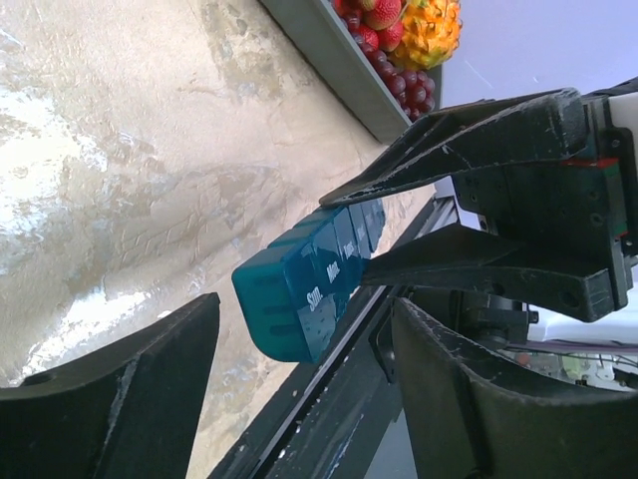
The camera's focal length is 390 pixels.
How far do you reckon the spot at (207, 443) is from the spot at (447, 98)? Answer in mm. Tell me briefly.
Roughly 607 mm in a straight line.
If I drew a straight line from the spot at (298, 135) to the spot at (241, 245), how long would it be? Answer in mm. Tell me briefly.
About 133 mm, straight-line.
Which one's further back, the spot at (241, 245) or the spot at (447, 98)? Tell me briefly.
The spot at (447, 98), I'd say.
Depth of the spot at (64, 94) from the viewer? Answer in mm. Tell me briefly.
206 mm, roughly.
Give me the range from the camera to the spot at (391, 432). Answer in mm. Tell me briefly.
Approximately 443 mm.
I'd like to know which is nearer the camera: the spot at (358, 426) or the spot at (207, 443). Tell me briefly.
The spot at (207, 443).
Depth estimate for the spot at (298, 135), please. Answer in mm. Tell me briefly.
Looks like 370 mm.
